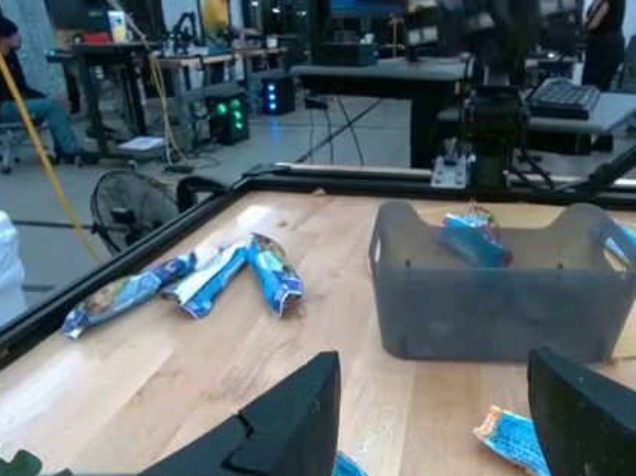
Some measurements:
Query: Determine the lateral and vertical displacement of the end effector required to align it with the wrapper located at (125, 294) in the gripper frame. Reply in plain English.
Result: Move 24.2 cm left and 10.7 cm down.
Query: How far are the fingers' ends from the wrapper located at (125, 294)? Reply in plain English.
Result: Around 40.6 cm, I'd say.
